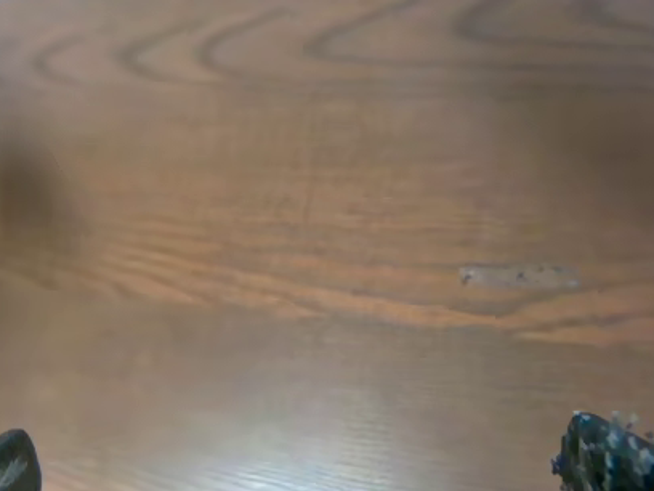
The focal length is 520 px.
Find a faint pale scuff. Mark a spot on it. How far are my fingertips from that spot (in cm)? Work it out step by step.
Where the fingertips would meet: at (284, 478), depth ≈ 9.5 cm
Faint pale scuff: at (518, 276), depth ≈ 39.0 cm
Ahead = object depth − fingertip depth = 39.0 − 9.5 = 29.5 cm
Right of the fingertips ≈ 17.5 cm
Down from the fingertips ≈ -4.2 cm
Straight-line distance = √(ahead² + right² + down²) = √(29.5² + 17.5² + (-4.2)²) = 34.6 cm
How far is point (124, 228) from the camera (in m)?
0.50
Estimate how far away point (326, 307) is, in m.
0.43
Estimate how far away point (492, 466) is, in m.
0.37
